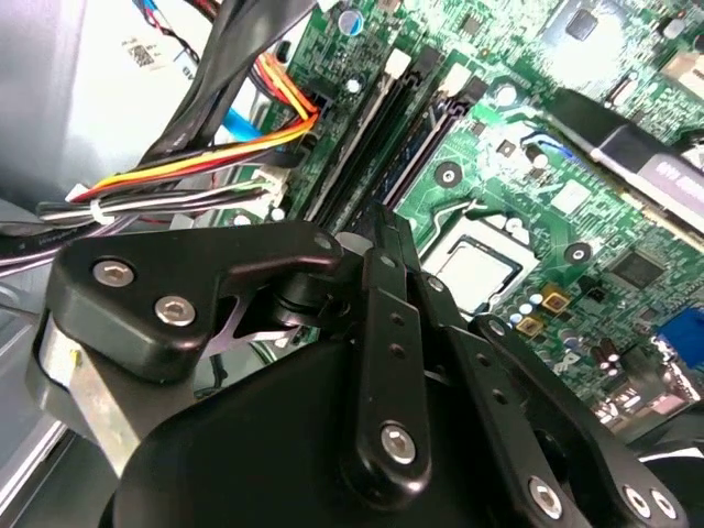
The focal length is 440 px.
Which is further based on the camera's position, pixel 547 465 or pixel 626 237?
pixel 626 237

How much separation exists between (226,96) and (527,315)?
17.4cm

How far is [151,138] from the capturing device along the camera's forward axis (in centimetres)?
20.9

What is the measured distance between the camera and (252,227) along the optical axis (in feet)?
0.359

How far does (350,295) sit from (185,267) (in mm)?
46

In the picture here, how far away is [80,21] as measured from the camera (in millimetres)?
186

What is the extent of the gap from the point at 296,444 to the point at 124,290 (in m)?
0.038

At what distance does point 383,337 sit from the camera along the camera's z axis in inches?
3.45

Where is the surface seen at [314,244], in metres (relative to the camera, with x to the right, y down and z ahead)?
(-0.010, -0.004, 0.116)

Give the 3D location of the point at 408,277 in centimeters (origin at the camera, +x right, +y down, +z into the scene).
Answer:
(1.8, 0.5, 13.8)

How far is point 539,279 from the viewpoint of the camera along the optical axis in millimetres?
214

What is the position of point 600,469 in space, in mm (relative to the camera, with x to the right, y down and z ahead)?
(49, 41, 85)

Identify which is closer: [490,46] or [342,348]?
[342,348]

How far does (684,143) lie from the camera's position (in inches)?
6.70

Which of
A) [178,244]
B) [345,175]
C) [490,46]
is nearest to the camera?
[178,244]

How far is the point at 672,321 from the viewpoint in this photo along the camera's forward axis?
0.219 m

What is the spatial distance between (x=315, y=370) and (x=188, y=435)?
0.027 metres

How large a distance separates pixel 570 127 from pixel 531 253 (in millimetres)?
86

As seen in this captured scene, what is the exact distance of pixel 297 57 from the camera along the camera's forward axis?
6.62 inches

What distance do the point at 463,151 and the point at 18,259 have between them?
0.560 ft

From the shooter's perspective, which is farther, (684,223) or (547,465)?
(684,223)

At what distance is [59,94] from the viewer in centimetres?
20.4

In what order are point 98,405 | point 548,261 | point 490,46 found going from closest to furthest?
point 98,405 < point 490,46 < point 548,261
